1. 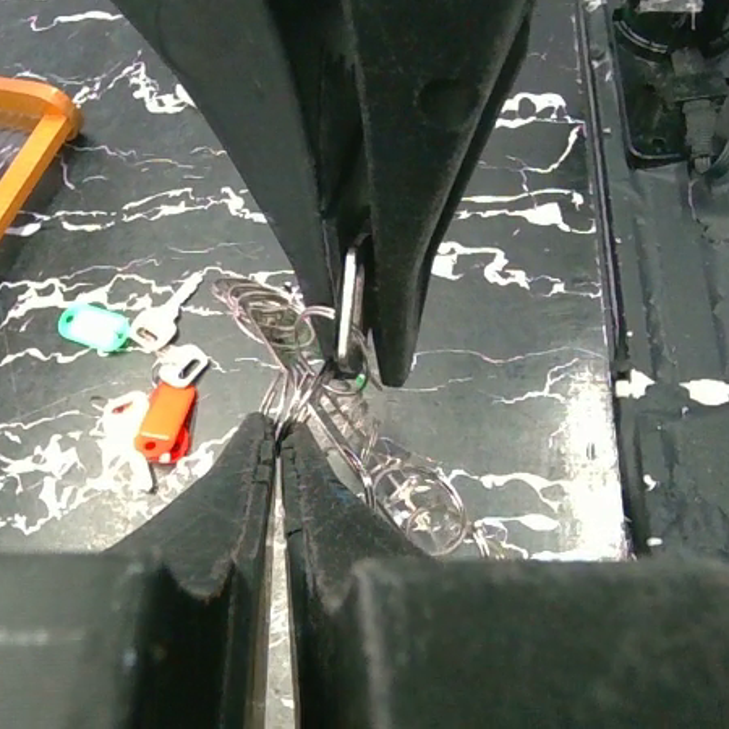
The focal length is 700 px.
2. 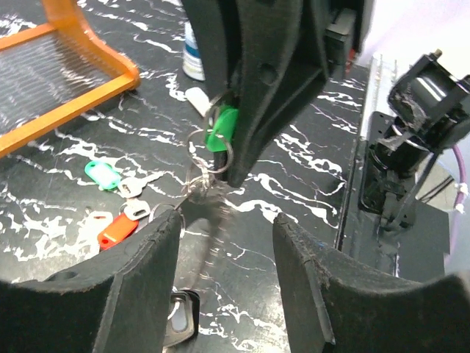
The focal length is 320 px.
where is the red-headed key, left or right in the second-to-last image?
left
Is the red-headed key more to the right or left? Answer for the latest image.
left
